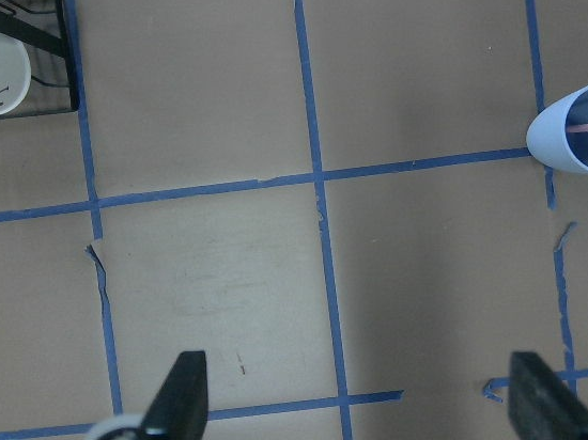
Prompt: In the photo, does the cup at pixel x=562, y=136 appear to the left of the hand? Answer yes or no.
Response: no

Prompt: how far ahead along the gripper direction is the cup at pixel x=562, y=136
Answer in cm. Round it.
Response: 27

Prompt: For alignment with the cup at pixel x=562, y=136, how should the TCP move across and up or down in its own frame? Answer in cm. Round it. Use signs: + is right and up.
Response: (19, 7)

